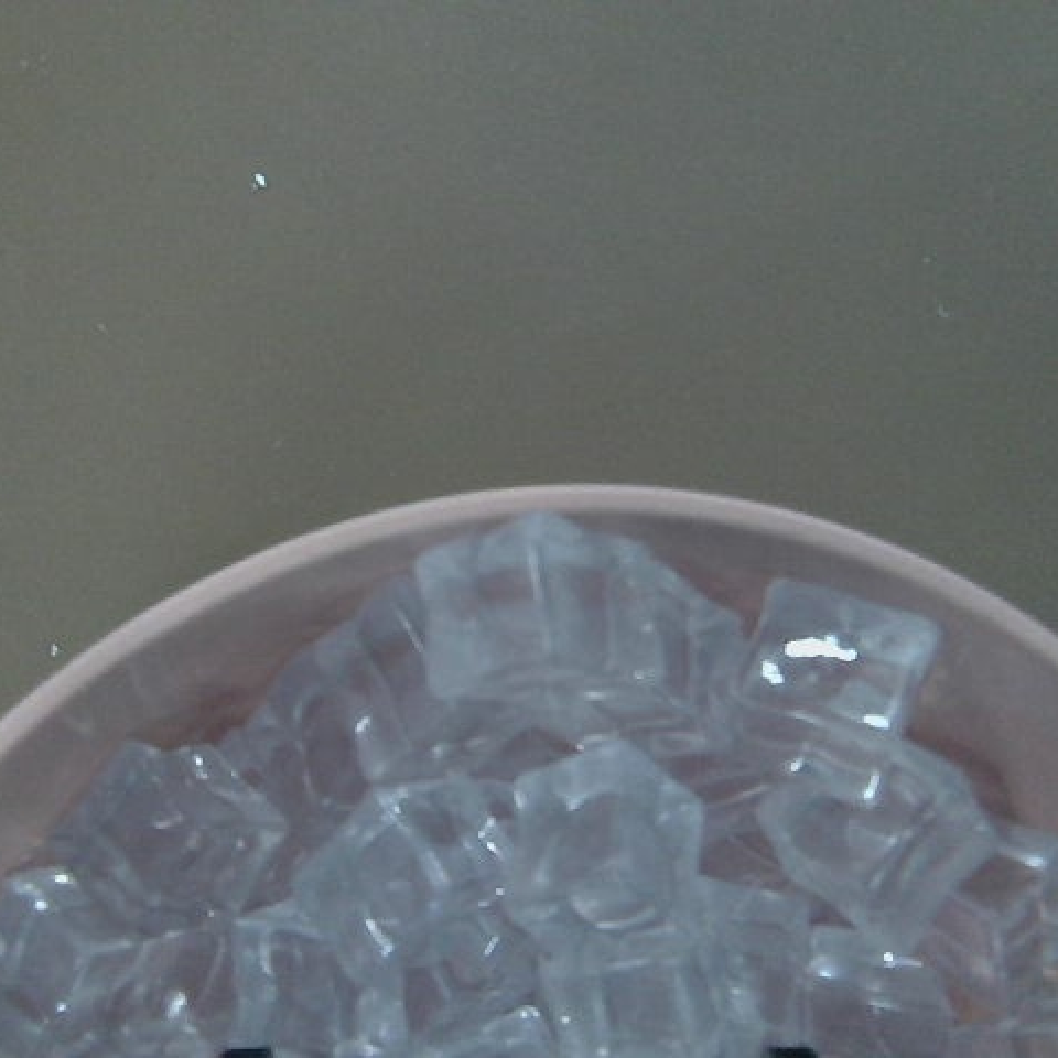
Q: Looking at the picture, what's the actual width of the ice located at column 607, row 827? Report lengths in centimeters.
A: around 2.9 cm
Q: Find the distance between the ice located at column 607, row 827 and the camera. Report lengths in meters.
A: around 0.148 m
